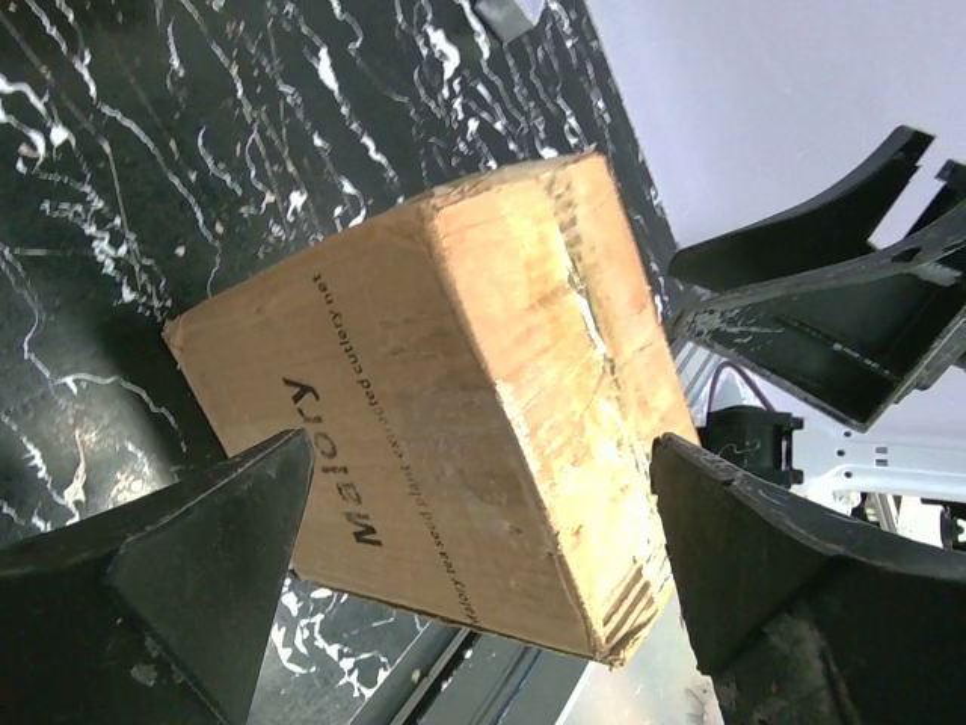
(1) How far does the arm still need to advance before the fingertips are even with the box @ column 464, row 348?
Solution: 3.2 centimetres ahead.
